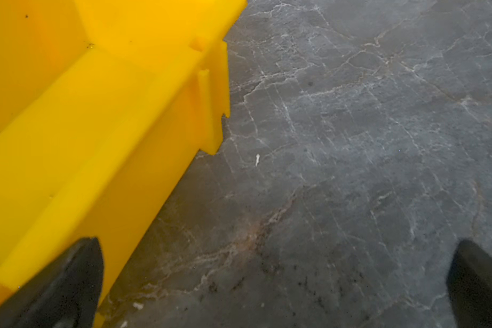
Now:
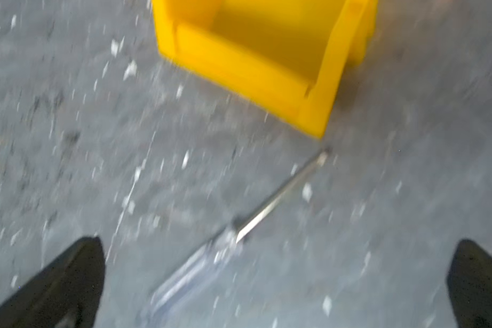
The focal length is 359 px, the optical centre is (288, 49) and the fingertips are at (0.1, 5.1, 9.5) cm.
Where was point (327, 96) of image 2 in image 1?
out of view
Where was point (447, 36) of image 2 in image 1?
[242, 310]
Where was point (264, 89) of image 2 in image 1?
out of view
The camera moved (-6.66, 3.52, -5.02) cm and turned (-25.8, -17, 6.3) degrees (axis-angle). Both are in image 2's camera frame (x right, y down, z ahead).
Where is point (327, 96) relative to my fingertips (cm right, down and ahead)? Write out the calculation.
Match in image 1: out of view, so can't triangulate
Depth ≈ 18.8 cm
Right of the camera ≈ 2.1 cm
Down from the camera ≈ 2.3 cm
From the fingertips = (right, down, depth) - fingertips = (2.1, 2.3, 18.8) - (0.1, 5.1, 9.5) = (2.0, -2.8, 9.3) cm
Between the fingers? no
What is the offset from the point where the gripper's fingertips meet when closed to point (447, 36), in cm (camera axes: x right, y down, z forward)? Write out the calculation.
Match in image 1: (242, 310)
Lens distortion: small
Without the rotation = (242, 310) rotated by (25.8, 17, -6.3) degrees = (366, 113)
Parallax in x = 366 - 447 = -81 px
Pixels from centre = 366 - 288 = 78 px
Depth = (focal length × move right - pixels from centre × move ahead) / parallax = (359 × (-6.66) - 78 × (-5.02)) / (-81) = (-2390.94 - (-391.56)) / (-81) = -1999.38 / (-81) = 24.7 cm
Right of the camera = (x - centre x) × depth / focal length = (447 - 288) × 24.7 / 359 = 10.9 cm
Down from the camera = (y - centre y) × depth / focal length = (36 - 49) × 24.7 / 359 = -0.9 cm
From the fingertips = (right, down, depth) - fingertips = (10.9, -0.9, 24.7) - (0.1, 5.1, 9.5) = (10.8, -6.0, 15.2) cm
Between the fingers? no
